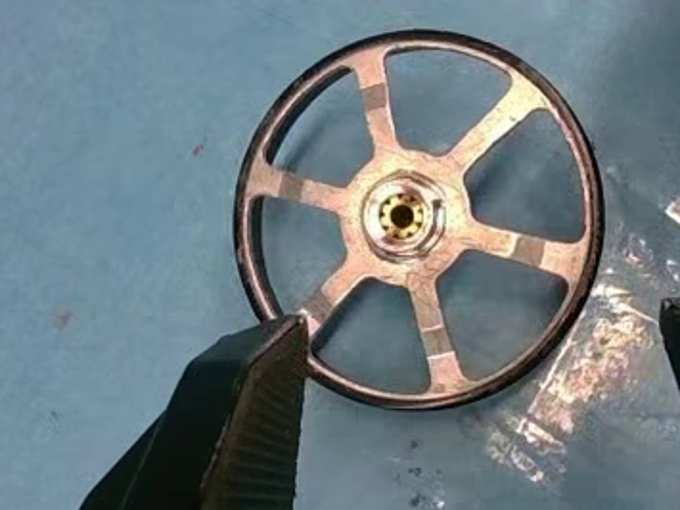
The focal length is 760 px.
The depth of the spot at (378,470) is 17 centimeters.
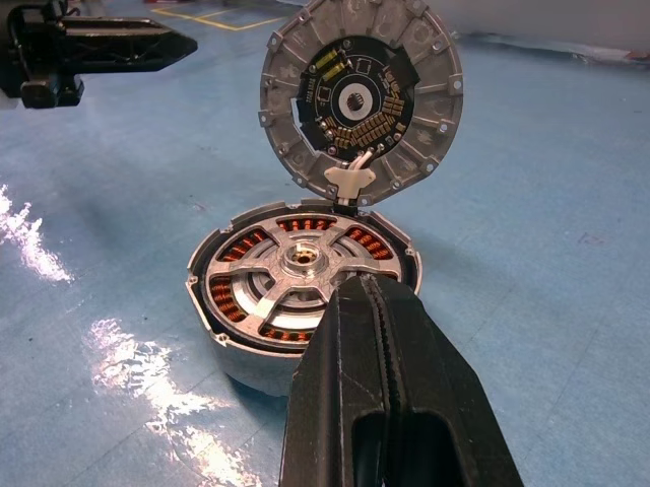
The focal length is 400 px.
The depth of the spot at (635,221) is 21 centimeters.
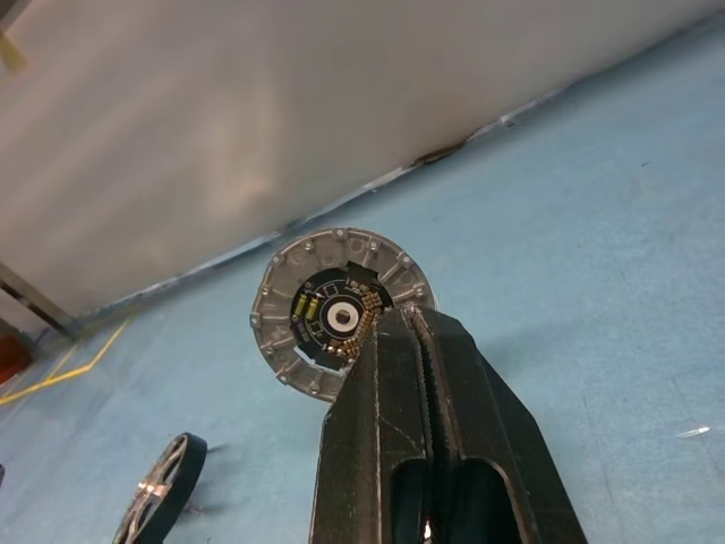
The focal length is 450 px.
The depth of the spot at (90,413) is 50 centimeters.
